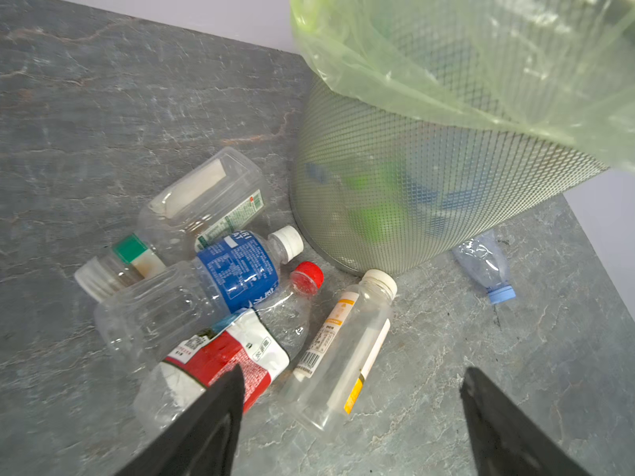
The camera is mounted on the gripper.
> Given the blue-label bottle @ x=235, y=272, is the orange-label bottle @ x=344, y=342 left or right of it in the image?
right
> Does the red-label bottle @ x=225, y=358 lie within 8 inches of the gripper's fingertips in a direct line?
yes
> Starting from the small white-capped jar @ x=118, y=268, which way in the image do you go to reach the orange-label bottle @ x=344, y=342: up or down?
down
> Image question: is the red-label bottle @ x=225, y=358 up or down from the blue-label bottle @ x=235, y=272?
down
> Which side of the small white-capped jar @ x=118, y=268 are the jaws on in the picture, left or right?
right
